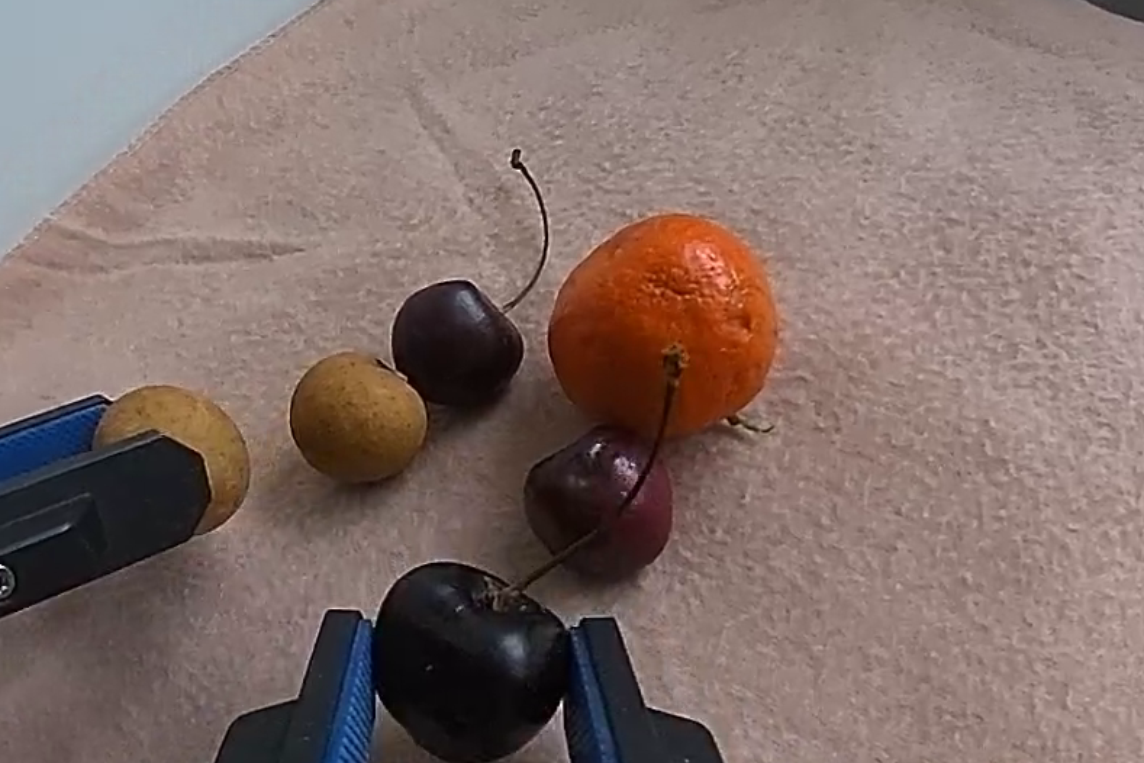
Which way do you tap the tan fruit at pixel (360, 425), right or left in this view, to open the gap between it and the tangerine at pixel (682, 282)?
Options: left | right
left
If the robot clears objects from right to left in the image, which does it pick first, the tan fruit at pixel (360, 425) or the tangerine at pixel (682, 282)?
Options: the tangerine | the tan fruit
the tangerine
